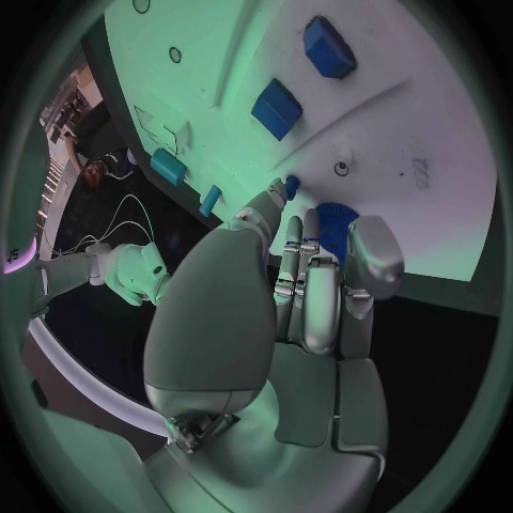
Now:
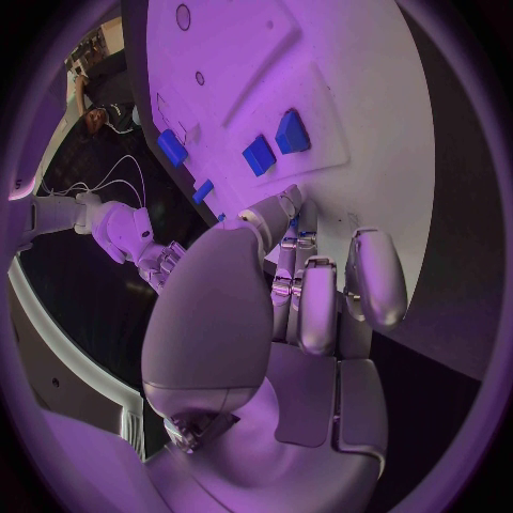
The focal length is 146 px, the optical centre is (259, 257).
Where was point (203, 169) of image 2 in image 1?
[206, 176]
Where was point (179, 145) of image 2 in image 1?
[173, 160]
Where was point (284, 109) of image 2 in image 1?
[304, 23]
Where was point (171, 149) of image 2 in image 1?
[166, 167]
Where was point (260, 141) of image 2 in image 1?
[274, 88]
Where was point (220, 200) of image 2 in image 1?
[231, 205]
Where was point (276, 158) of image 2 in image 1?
[302, 107]
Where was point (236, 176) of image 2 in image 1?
[247, 166]
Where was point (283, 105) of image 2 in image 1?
[301, 17]
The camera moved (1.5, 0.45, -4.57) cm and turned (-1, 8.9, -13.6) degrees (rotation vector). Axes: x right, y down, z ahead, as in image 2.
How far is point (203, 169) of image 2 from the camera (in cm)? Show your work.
Same point in image 1: (206, 176)
Lens distortion: too large to triangulate
Depth by eye ≈ 23.7 cm
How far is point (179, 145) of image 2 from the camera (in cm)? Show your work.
Same point in image 1: (173, 160)
Lens distortion: too large to triangulate
Depth by eye ≈ 22.1 cm
